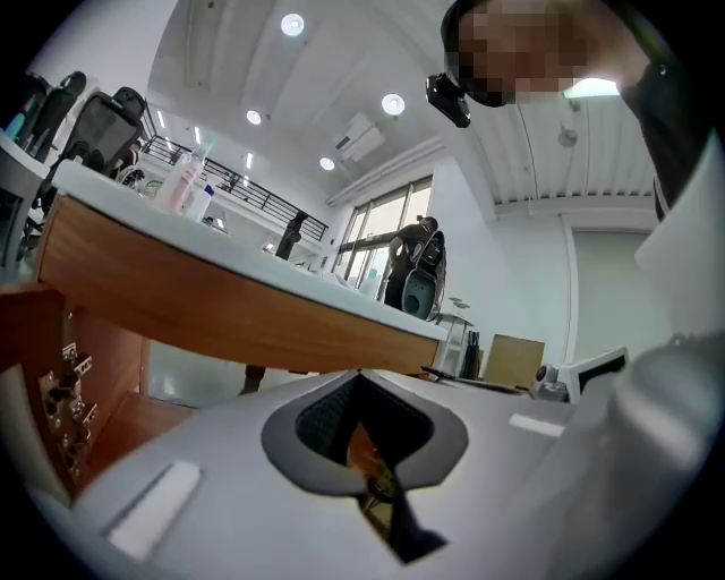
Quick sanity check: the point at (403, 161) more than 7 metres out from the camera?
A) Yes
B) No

B)

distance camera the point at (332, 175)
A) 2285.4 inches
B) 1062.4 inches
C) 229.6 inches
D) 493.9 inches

C)

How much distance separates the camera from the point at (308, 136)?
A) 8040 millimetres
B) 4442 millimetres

B)

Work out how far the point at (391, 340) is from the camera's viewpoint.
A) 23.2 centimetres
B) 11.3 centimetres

A)

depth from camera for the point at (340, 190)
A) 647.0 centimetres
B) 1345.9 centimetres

A)

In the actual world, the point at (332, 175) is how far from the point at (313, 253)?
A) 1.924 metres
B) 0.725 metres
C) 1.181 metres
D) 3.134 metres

D)

